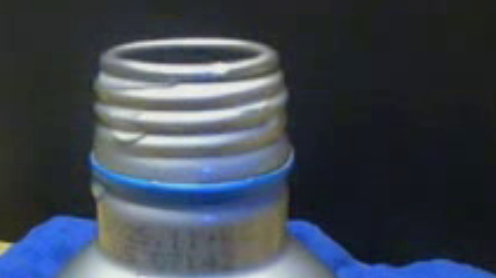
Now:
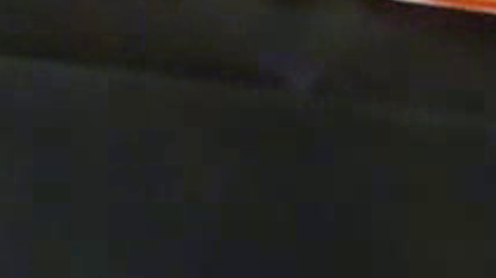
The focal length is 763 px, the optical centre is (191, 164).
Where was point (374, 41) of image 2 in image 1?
out of view
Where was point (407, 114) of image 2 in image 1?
out of view
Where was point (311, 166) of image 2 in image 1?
out of view
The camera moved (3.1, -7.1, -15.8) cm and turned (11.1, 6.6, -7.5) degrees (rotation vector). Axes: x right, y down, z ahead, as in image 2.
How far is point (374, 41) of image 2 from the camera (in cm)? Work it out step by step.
Match in image 1: out of view, so can't triangulate
Depth by eye ≈ 47.8 cm
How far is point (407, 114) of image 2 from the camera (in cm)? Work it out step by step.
Match in image 1: out of view, so can't triangulate
Depth by eye ≈ 48.0 cm
